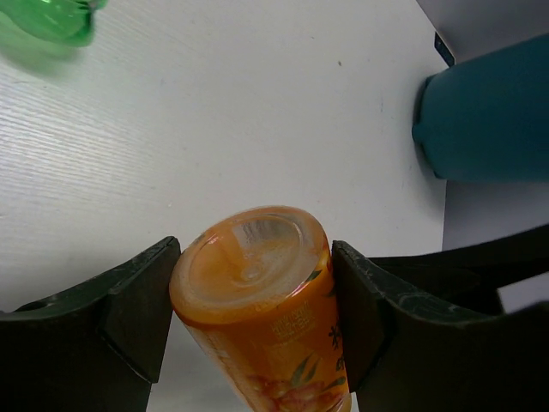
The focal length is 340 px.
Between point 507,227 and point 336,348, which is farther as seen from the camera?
point 507,227

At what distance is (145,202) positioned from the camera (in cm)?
25.8

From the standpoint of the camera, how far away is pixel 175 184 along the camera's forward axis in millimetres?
275

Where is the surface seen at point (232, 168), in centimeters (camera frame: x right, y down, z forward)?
(-3.3, -3.8, 31.5)

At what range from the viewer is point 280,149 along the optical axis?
0.357 meters

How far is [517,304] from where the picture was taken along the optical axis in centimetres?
60.4

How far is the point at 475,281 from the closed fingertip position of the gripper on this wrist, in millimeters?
123

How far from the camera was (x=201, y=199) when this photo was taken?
29.2cm

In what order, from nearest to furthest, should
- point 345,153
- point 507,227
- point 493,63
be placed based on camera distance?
point 345,153 < point 493,63 < point 507,227

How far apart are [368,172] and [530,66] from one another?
253 millimetres

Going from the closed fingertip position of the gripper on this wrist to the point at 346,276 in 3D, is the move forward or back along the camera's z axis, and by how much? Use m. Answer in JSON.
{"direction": "back", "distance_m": 0.035}

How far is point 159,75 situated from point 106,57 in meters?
0.040

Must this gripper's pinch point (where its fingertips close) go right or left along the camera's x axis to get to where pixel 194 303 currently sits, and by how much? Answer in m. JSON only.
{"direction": "left", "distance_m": 0.019}

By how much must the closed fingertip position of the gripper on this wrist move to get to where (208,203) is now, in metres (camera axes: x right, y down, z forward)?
(-0.047, -0.021, 0.147)

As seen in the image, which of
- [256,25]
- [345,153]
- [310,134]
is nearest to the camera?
[256,25]

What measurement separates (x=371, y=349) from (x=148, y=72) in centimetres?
25.3

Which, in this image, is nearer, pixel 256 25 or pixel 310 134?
pixel 256 25

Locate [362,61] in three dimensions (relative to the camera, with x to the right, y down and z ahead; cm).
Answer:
(13.0, -20.4, 46.2)

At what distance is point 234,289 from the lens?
4.43 inches

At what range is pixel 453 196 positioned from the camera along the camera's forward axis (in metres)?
0.712

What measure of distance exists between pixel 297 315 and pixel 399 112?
513 mm

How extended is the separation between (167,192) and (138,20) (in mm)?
133

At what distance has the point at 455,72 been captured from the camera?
0.539 meters

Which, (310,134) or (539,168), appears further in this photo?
(539,168)

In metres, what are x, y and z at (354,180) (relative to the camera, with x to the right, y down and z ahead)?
(0.116, -0.038, 0.452)

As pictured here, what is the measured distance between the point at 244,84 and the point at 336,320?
26.1cm

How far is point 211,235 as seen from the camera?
141 mm
